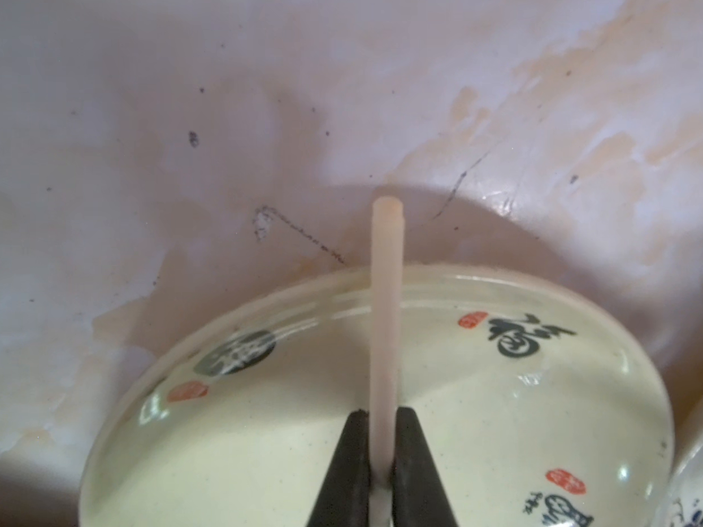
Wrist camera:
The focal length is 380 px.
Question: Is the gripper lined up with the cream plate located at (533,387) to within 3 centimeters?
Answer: No.

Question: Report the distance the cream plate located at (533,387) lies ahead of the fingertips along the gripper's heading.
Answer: 0.013 meters.

